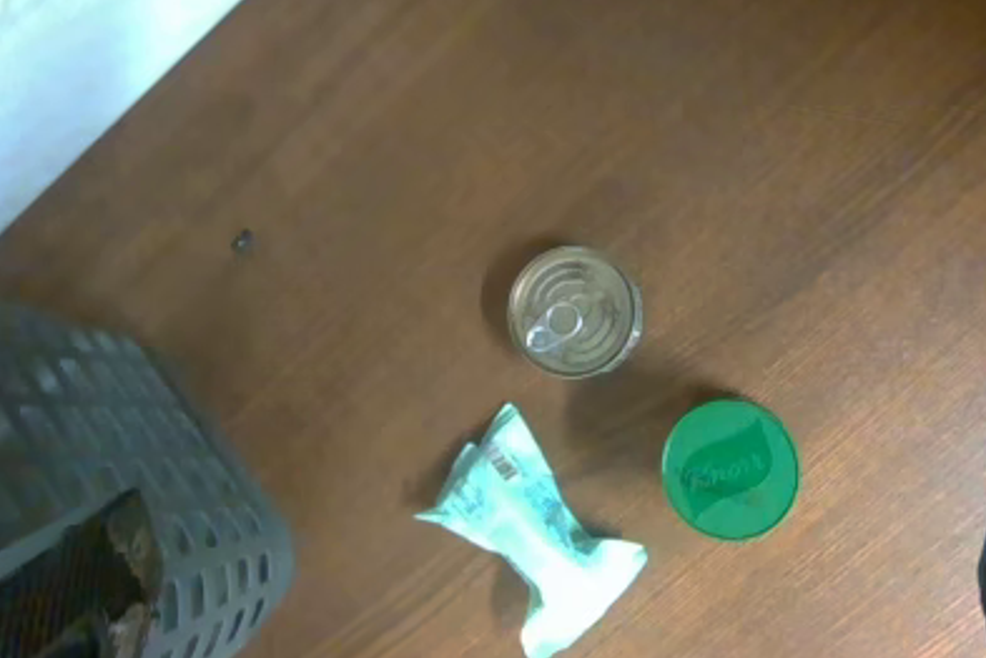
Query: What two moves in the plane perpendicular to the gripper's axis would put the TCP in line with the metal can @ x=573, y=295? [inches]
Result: It's 0.1 in left and 6.2 in down.
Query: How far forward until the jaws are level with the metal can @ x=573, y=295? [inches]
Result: Still 13.5 in.
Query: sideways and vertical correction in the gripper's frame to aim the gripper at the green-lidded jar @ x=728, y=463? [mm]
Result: Shift 72 mm right and 190 mm down.
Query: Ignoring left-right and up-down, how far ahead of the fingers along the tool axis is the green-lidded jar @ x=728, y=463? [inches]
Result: 9.3 in along the approach axis.
